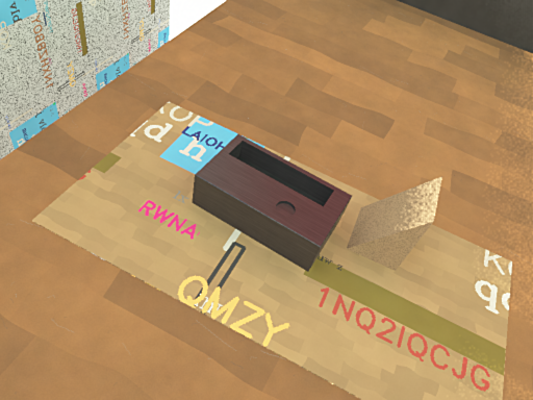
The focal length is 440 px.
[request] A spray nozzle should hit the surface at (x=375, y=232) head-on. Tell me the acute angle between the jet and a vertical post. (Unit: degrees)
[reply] 57
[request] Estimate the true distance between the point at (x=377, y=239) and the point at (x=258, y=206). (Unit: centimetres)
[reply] 11.0
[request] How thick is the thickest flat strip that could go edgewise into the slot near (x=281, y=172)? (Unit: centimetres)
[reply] 2.5
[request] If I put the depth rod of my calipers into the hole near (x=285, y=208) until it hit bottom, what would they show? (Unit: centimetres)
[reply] 0.3
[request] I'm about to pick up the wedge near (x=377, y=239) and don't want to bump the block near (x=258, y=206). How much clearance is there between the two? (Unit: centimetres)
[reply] 1.5
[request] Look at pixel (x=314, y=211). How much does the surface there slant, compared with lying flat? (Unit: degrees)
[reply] 0
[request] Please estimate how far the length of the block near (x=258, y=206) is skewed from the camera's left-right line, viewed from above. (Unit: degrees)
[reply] 30
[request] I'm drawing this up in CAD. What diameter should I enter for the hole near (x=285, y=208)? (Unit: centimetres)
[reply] 1.7
